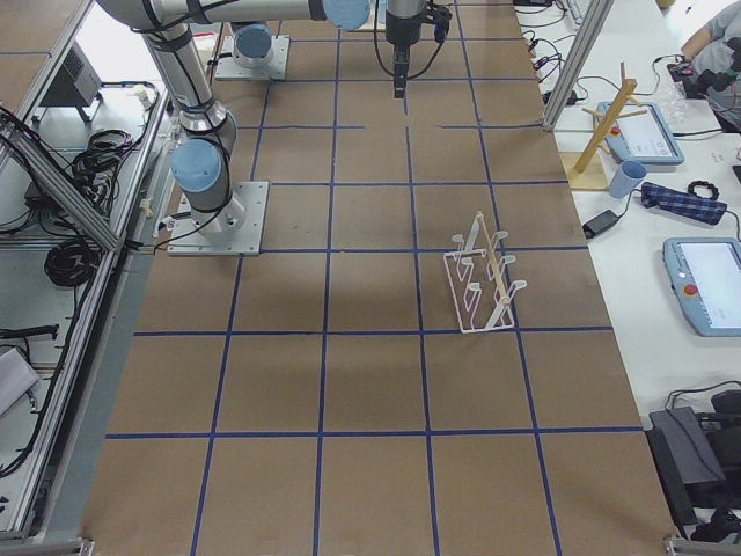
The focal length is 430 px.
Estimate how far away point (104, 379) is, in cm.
180.9
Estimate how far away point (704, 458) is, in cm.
89.8
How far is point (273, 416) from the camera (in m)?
0.963
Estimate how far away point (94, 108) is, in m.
2.390
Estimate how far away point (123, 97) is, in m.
2.459
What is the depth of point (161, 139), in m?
2.439
